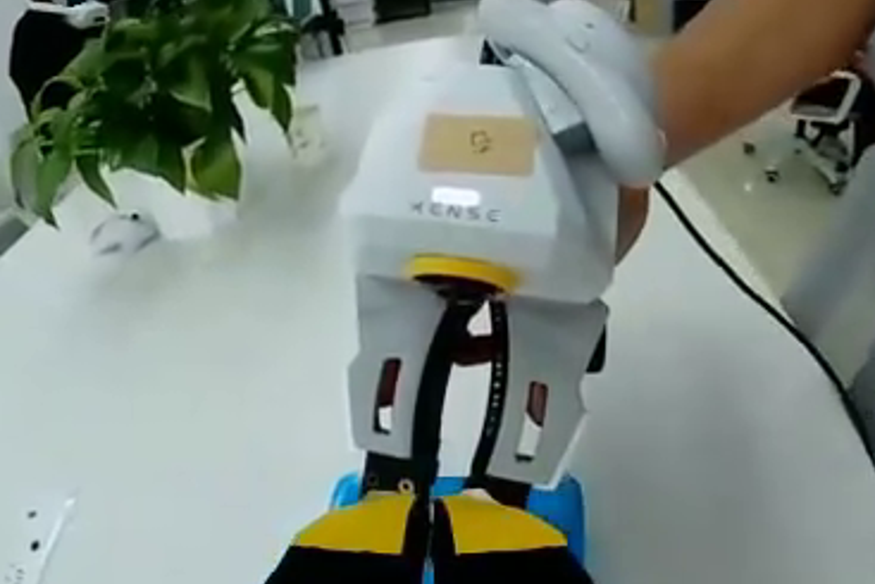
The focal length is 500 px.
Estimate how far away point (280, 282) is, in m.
0.496
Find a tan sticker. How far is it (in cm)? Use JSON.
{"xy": [480, 146], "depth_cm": 10.8}
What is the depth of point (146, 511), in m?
0.284
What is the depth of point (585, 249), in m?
0.113
